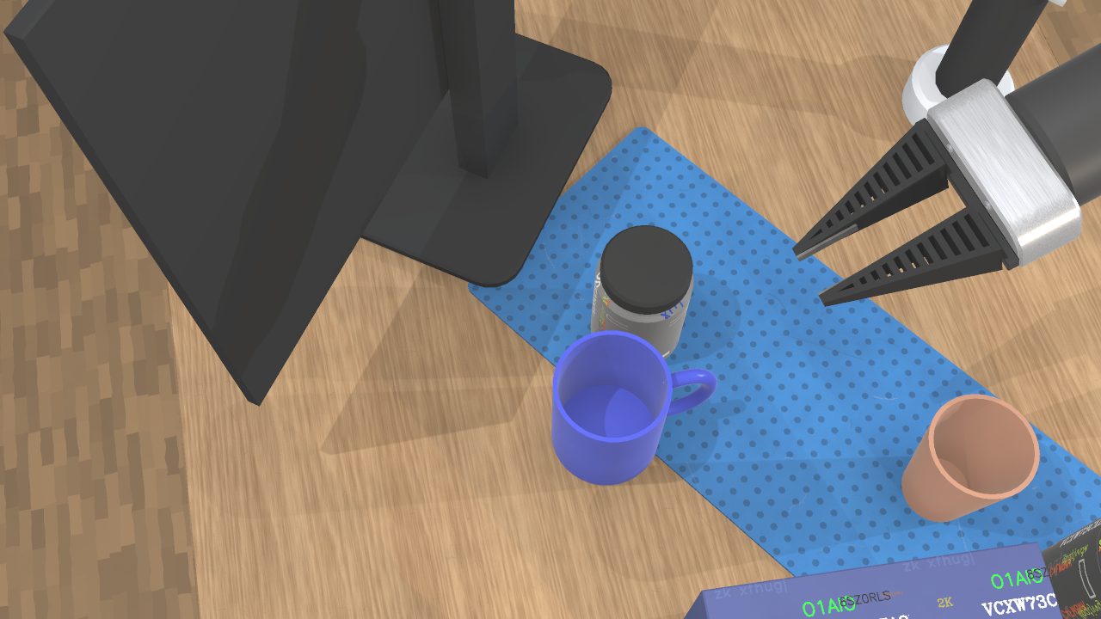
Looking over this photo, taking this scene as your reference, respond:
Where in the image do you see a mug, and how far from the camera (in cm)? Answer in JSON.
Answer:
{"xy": [616, 404], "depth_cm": 80.7}

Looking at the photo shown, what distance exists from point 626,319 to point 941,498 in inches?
9.03

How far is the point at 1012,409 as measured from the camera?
71.2 centimetres

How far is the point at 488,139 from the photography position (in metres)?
0.839

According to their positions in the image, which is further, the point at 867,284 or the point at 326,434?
the point at 326,434

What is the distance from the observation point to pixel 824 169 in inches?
35.38

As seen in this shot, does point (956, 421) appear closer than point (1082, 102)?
No

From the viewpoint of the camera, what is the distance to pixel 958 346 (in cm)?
83.5

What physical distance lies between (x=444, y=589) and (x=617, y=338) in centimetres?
20.3

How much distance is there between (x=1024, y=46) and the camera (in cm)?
95.1

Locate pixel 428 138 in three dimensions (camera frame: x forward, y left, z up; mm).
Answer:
(893, 95, 134)

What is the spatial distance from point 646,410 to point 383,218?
0.246 metres

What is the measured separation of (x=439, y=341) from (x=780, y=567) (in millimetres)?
288

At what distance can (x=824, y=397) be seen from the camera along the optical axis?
0.815 metres

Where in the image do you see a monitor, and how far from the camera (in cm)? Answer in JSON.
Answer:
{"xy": [312, 143], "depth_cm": 61.9}

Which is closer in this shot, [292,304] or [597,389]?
[292,304]

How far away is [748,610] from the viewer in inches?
21.47

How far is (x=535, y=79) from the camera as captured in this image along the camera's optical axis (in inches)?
36.14

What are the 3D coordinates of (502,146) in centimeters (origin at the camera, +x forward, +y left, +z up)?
(88.1, 3.7, 12.6)
